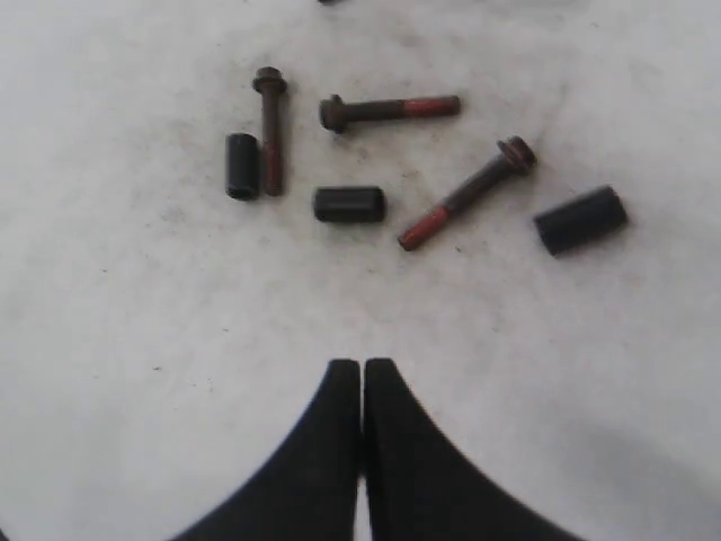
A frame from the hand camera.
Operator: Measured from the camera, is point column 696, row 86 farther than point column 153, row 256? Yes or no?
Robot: no
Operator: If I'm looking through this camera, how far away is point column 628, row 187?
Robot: 246 mm
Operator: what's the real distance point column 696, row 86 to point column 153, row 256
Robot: 297 mm
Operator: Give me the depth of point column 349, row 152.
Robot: 304 mm
